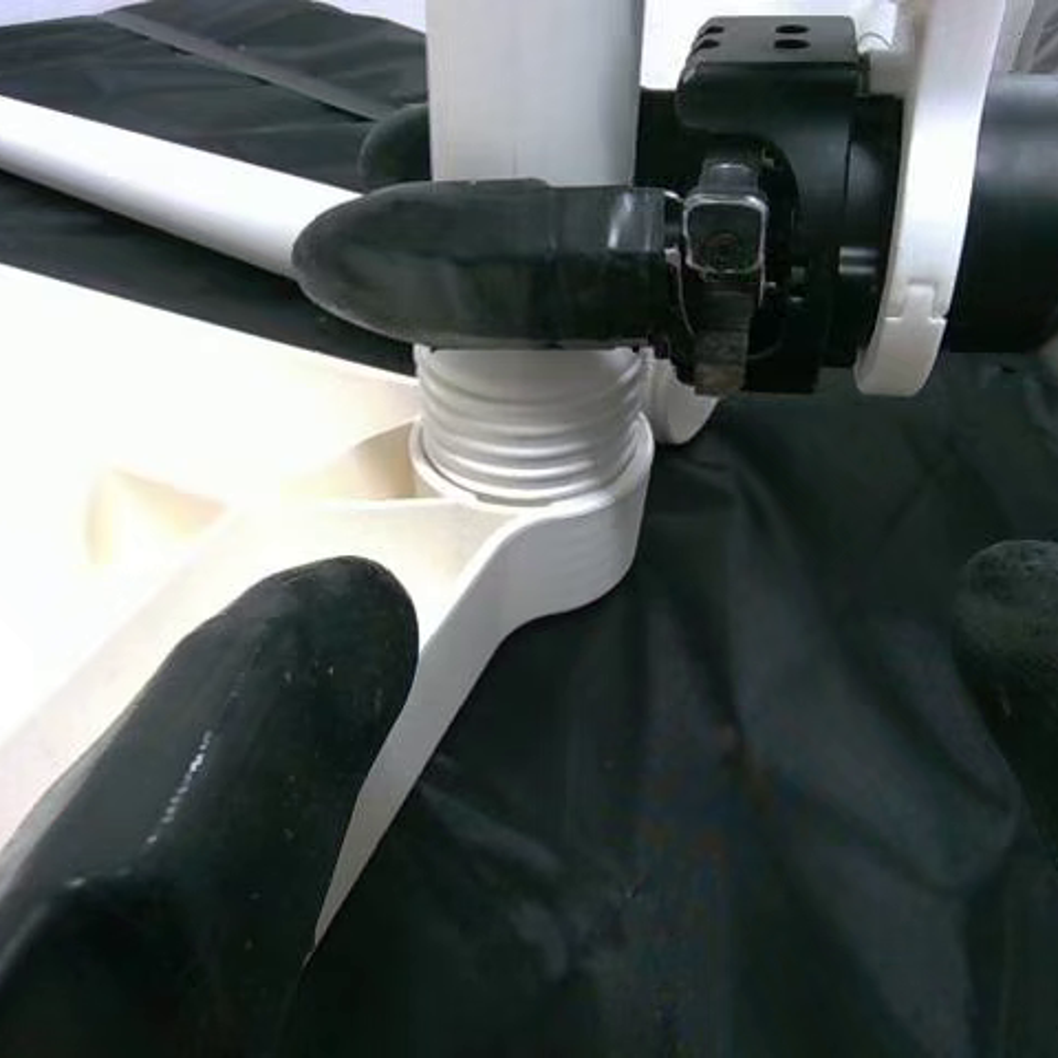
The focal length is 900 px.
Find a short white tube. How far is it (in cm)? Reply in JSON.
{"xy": [247, 210], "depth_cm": 28.7}
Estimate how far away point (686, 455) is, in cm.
25.4
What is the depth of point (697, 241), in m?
0.125
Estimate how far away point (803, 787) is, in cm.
17.7
